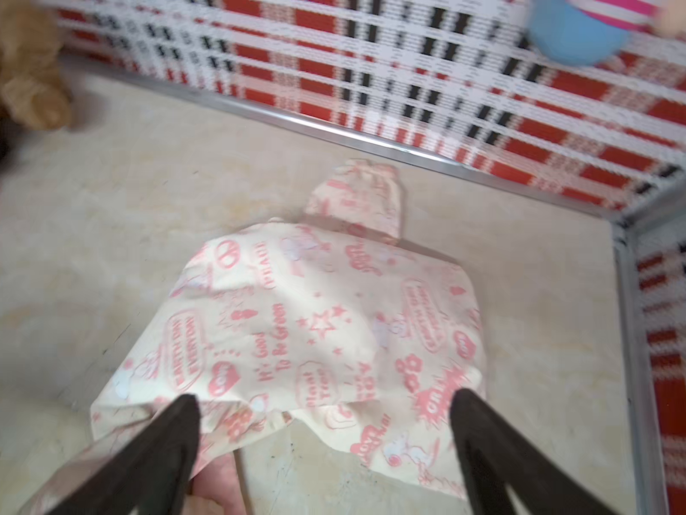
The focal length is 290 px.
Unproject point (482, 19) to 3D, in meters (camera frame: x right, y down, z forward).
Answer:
(0.167, -0.269, 0.360)

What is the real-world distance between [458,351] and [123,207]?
503mm

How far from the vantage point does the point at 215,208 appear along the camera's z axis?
433mm

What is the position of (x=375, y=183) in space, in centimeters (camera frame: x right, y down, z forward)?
(5.1, -11.2, 47.2)

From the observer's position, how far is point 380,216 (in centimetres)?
44.9

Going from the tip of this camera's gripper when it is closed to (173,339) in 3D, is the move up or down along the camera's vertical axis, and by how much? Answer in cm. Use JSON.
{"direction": "down", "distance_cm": 2.4}

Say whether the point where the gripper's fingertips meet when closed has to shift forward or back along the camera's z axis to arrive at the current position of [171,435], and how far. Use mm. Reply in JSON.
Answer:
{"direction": "back", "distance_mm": 18}

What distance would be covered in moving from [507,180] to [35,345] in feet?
2.398

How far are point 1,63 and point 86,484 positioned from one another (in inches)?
26.80

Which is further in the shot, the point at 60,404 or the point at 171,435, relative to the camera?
the point at 60,404

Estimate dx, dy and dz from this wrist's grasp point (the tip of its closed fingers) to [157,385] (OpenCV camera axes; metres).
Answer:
(-0.156, 0.055, 0.146)

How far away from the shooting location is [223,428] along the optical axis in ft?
0.879

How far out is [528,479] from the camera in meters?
0.066

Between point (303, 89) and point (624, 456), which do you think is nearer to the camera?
point (624, 456)

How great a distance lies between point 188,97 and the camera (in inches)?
21.49

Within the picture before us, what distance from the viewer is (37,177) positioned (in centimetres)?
42.6

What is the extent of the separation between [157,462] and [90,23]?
0.759 meters

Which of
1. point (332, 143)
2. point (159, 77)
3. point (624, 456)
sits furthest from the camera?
point (159, 77)

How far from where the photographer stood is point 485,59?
39.5 centimetres

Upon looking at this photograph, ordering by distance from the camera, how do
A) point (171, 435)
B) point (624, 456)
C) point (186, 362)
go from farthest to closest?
point (624, 456), point (186, 362), point (171, 435)

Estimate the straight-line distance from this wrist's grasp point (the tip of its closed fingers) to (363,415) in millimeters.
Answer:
216

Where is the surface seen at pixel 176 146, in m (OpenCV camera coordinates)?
(-0.289, -0.180, 0.475)

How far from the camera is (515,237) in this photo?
0.452 metres

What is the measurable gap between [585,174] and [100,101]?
2.764ft

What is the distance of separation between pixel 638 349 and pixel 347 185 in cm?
45.2

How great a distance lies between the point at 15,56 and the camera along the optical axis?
388 mm

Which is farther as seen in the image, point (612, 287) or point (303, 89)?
point (303, 89)
